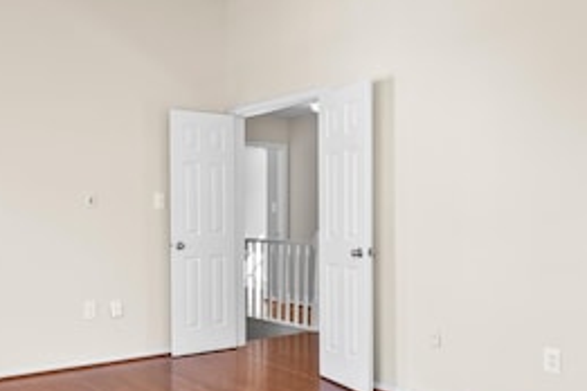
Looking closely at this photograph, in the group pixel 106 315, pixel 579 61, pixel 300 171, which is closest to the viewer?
pixel 579 61

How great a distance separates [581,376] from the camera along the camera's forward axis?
3376 mm

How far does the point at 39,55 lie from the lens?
198 inches

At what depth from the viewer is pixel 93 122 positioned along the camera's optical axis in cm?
526

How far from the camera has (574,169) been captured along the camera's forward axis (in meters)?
3.44

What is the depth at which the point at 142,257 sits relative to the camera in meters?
5.43

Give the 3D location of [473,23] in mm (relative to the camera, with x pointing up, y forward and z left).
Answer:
(959, 3947, -1003)

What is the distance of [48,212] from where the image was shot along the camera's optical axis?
16.4 feet

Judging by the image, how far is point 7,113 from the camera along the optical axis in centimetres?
488

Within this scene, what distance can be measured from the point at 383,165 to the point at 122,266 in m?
2.22

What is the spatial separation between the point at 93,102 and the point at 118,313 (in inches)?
64.4

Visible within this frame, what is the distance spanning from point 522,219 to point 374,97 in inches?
53.3

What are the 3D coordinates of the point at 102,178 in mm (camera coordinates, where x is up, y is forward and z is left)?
(125, 5277, 1476)

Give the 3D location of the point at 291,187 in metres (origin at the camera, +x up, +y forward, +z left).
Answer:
(0.10, 9.99, 0.04)

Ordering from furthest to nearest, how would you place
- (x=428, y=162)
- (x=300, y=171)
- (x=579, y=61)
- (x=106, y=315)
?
(x=300, y=171) > (x=106, y=315) > (x=428, y=162) > (x=579, y=61)

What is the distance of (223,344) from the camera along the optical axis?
5772 mm

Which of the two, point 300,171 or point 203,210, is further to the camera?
point 300,171

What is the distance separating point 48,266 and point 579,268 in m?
3.56

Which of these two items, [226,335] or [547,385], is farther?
[226,335]

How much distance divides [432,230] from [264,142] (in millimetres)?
5874

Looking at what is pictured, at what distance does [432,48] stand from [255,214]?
6.11 m

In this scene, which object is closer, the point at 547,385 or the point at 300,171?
the point at 547,385

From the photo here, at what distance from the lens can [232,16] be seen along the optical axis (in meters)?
5.91
